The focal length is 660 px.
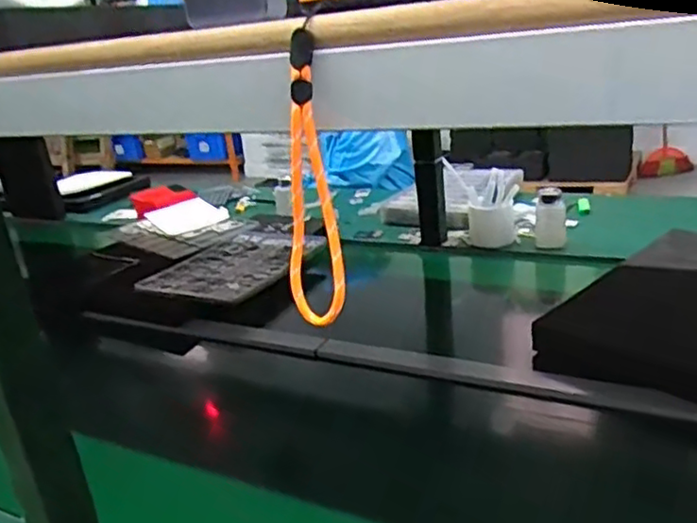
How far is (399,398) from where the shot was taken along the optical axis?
1.49 meters

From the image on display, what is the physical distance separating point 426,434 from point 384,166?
82.8 cm

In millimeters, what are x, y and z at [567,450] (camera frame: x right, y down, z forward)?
(479, 415, 1451)

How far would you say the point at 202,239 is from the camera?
1.48 m

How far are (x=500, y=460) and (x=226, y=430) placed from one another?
669mm

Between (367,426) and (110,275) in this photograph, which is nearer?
(110,275)

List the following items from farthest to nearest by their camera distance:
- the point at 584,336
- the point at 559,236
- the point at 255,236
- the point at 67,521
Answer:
1. the point at 255,236
2. the point at 559,236
3. the point at 584,336
4. the point at 67,521

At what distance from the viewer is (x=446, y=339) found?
1.44 m

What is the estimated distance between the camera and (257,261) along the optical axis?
1297 mm

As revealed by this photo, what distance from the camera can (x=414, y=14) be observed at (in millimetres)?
298

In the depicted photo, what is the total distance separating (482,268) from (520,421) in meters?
0.37

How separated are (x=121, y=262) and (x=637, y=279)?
949 mm

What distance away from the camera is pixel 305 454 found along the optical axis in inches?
57.48

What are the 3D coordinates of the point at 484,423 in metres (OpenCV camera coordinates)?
(0.305, 0.362, 1.479)

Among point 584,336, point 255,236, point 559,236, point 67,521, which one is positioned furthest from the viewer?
point 255,236

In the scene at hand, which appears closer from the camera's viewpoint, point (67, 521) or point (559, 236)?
point (67, 521)

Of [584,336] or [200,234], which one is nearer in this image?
[584,336]

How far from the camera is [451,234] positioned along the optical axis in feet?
4.43

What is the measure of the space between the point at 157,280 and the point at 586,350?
745 millimetres

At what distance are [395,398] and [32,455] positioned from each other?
39.91 inches

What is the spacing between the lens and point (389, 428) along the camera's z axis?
1484mm

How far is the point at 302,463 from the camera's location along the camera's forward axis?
1.46 metres

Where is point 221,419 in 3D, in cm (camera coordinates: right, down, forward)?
(-32.1, 40.0, 167.3)
